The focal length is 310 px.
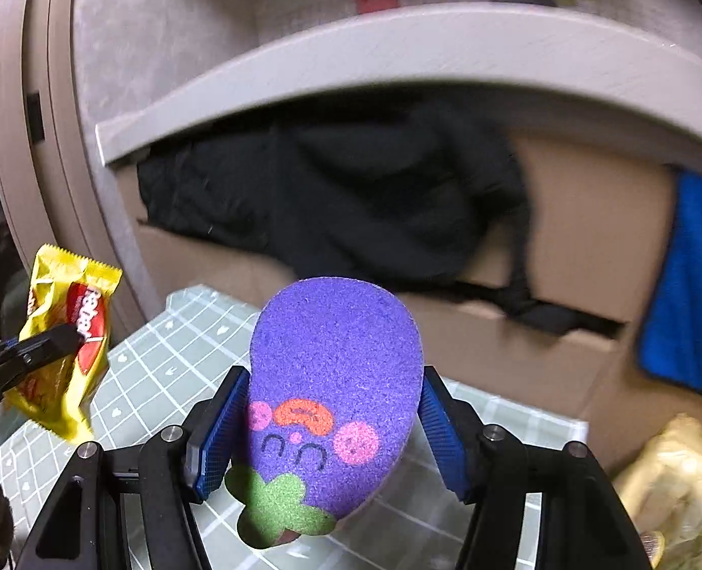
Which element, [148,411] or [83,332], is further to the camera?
[148,411]

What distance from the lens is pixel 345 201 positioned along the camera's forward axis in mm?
270

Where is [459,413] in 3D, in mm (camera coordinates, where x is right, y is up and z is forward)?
(34, -39, 86)

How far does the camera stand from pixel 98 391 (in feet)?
1.02

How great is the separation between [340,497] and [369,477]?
0.036ft

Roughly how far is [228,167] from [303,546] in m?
0.38

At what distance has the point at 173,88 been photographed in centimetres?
62.9

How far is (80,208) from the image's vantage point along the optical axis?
1.688 feet

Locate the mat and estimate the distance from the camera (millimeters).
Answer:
(172,352), 381 millimeters

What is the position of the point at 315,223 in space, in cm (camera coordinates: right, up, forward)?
(-3.3, 5.7, 28.8)

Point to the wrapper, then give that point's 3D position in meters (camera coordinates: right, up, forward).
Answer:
(90, 304), at (-0.154, -0.011, 0.136)

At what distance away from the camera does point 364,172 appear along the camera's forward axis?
0.781ft

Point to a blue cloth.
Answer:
(688,292)

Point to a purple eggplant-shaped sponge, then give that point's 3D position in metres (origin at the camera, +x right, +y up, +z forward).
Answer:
(334, 372), at (-0.006, -0.030, 0.102)

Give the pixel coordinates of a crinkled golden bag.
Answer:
[672, 493]

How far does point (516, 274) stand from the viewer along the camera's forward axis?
198 mm

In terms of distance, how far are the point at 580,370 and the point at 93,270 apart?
0.39 m

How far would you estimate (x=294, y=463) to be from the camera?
0.280 ft

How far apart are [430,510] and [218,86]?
0.44 m

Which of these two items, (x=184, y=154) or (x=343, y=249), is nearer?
(x=343, y=249)

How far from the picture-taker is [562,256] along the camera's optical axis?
0.19 metres

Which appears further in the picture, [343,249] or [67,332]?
[343,249]
